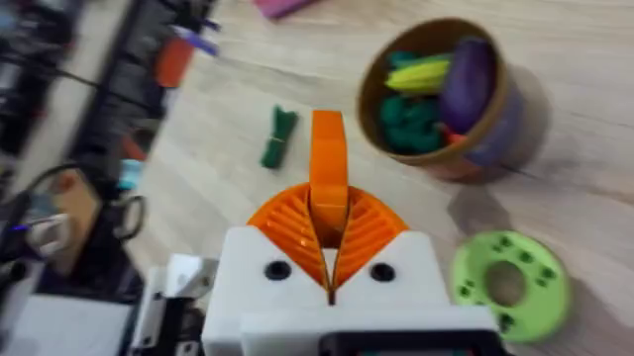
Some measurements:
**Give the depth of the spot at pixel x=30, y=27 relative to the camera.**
214cm

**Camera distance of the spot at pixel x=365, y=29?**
54cm

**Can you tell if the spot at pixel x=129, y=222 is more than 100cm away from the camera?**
nope

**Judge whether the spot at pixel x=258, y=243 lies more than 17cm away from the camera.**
nope

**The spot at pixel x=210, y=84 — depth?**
79cm

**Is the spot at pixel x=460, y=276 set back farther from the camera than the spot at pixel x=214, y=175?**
nope

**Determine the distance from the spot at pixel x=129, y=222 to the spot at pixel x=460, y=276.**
76cm

